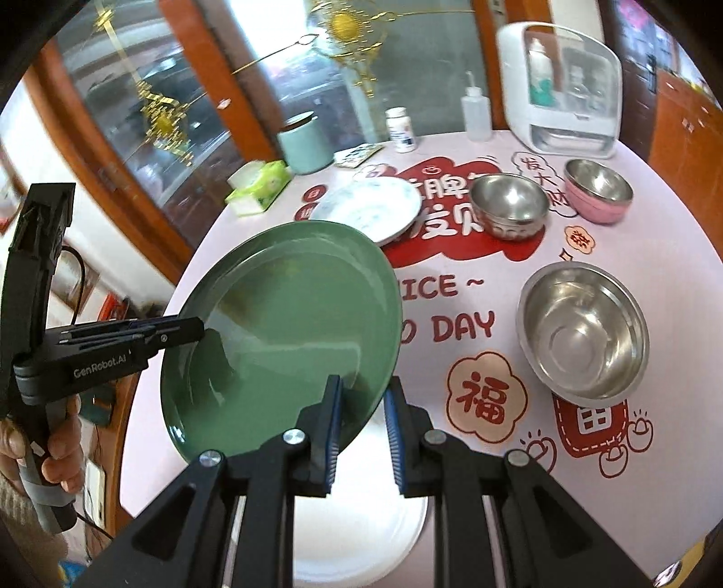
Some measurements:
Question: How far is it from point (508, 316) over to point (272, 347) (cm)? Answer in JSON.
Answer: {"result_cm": 24.1}

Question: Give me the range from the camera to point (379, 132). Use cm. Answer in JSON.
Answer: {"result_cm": 61.4}

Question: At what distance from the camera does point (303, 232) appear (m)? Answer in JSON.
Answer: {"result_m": 0.183}

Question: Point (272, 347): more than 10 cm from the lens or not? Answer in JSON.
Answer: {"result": true}

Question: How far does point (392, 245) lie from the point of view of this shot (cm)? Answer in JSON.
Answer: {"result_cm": 37.9}

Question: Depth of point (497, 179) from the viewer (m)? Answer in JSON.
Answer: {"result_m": 0.320}

